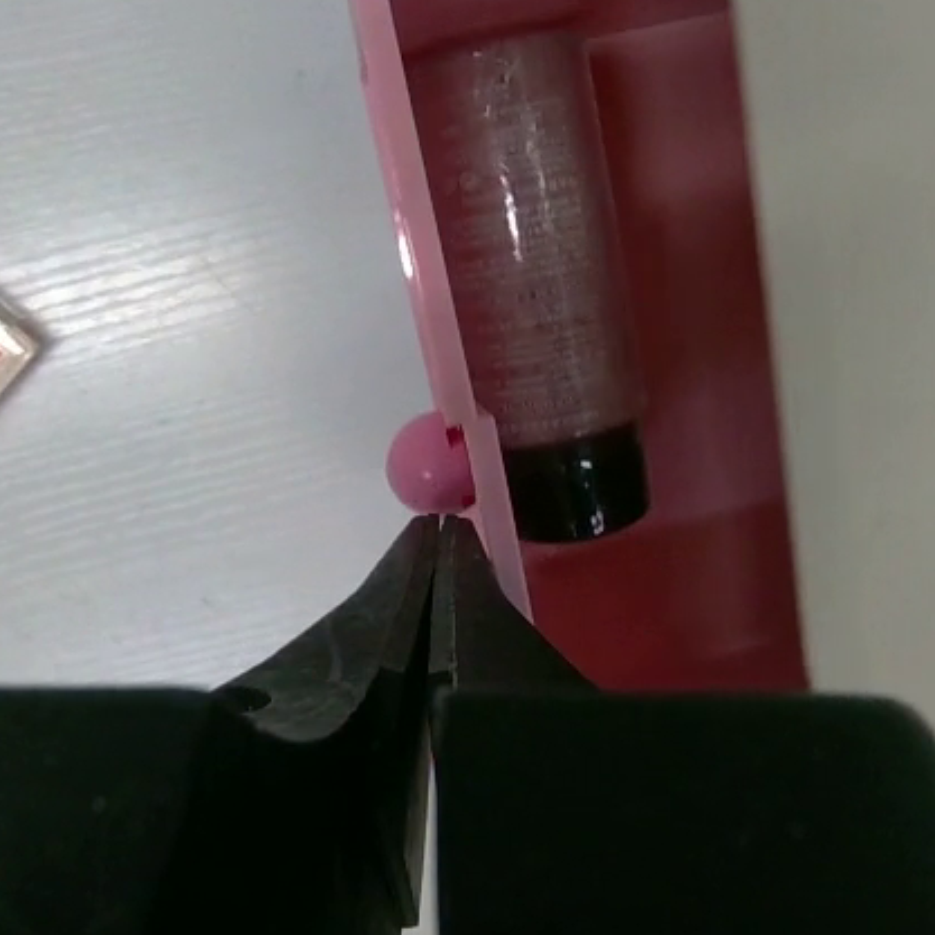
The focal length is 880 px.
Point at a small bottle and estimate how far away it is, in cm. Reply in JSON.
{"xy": [507, 119], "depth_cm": 17.3}
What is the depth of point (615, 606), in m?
0.250
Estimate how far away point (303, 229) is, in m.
0.261
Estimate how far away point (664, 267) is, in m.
0.232
